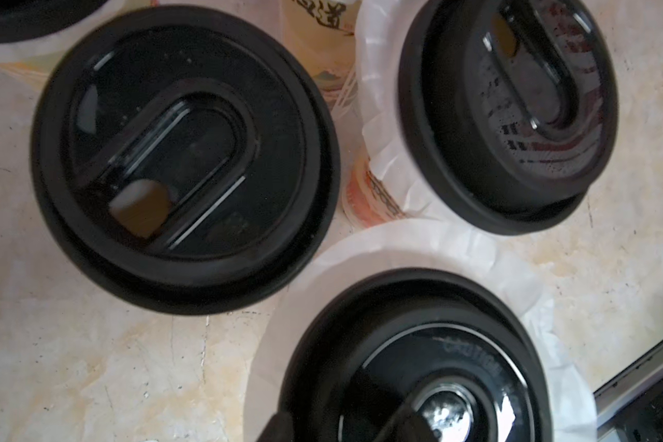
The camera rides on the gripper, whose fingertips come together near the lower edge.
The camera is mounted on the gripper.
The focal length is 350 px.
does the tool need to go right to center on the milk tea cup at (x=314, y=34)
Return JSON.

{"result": false}

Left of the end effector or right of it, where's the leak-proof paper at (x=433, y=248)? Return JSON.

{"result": "right"}

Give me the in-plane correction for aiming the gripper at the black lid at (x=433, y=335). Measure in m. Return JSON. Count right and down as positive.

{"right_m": 0.025, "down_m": -0.021}

